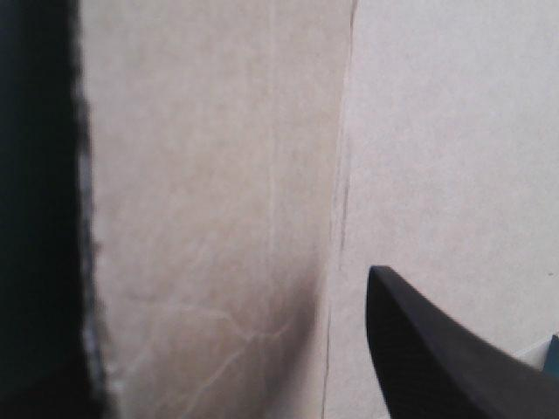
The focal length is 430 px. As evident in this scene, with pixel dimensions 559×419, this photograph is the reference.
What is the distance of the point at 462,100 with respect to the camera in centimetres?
17.0

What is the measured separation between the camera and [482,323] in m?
0.228

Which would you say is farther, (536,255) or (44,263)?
(536,255)

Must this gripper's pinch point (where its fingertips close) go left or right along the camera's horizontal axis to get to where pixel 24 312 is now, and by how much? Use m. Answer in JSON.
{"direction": "left", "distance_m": 0.059}

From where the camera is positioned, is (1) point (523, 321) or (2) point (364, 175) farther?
(1) point (523, 321)

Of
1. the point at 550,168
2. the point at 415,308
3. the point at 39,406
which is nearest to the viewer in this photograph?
the point at 39,406

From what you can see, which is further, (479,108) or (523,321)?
(523,321)

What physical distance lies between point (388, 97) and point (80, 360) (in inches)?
4.78

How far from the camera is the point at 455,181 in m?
0.183

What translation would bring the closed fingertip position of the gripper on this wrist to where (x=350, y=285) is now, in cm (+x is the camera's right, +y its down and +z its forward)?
(2.8, 0.7, 5.0)

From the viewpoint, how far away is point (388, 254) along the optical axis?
17.6 centimetres

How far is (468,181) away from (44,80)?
0.164 m

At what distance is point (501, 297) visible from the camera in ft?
0.756

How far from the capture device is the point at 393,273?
0.111 meters

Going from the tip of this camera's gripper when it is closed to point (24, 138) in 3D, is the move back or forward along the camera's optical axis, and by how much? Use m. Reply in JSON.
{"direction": "back", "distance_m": 0.026}

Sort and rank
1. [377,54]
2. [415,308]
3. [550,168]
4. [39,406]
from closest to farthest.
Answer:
[39,406], [415,308], [377,54], [550,168]

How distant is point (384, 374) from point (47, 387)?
2.87 inches

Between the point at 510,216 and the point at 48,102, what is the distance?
0.668 feet

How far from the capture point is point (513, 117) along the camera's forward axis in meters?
0.189

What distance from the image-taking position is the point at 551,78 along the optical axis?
0.637 feet

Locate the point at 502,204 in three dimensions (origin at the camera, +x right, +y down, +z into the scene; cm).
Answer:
(10.7, 0.8, 20.5)

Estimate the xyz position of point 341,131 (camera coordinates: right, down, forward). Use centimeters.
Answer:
(2.2, -1.9, 14.4)

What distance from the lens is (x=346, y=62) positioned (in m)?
0.137

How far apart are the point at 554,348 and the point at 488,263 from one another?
4.20 inches

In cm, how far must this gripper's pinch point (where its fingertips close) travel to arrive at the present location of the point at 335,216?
4.4

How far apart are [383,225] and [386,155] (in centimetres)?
2.9

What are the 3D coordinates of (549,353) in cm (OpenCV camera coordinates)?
(17.1, 10.4, 27.3)
